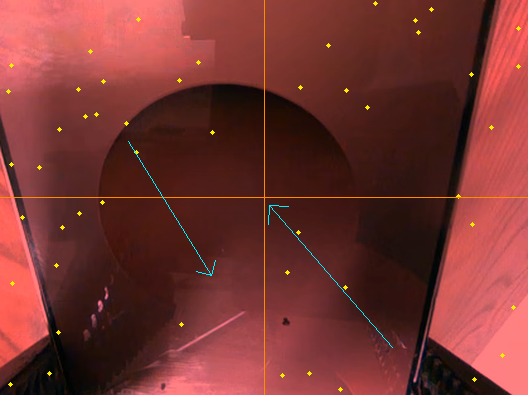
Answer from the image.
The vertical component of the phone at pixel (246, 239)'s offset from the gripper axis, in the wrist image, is 0.034 m up.
